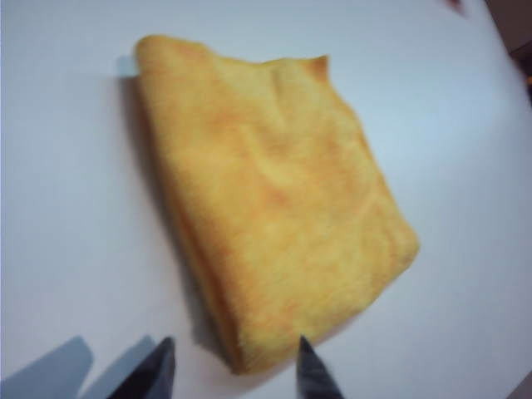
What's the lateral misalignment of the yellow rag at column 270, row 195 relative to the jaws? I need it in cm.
0.7 right
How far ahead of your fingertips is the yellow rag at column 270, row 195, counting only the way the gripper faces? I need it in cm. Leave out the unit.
10.5
